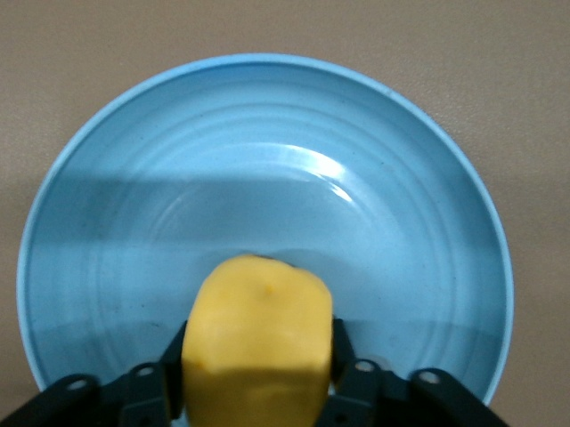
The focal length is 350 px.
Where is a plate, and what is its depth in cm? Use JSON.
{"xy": [291, 159], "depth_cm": 15.1}
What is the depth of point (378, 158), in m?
0.14
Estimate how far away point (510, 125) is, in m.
0.15
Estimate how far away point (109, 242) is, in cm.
15.7
